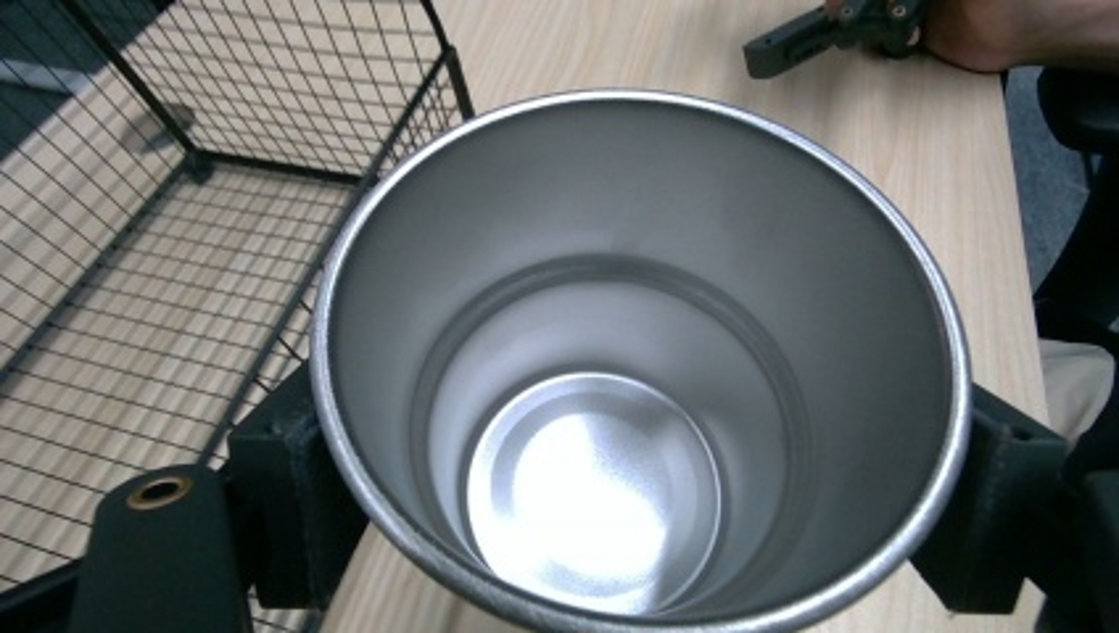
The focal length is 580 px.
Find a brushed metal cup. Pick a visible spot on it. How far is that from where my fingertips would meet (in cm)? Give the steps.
Where the fingertips would meet: pixel (608, 354), depth ≈ 11.4 cm
Brushed metal cup: pixel (576, 452), depth ≈ 11.2 cm
Forward = object depth - fingertip depth = 11.2 - 11.4 = -0.2 cm
Right of the fingertips ≈ -0.6 cm
Down from the fingertips ≈ 1.9 cm
Distance = √(forward² + right² + down²) = √((-0.2)² + (-0.6)² + 1.9²) = 2.0 cm
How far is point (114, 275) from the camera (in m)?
0.315
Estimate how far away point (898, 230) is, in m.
0.069
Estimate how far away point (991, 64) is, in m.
0.339
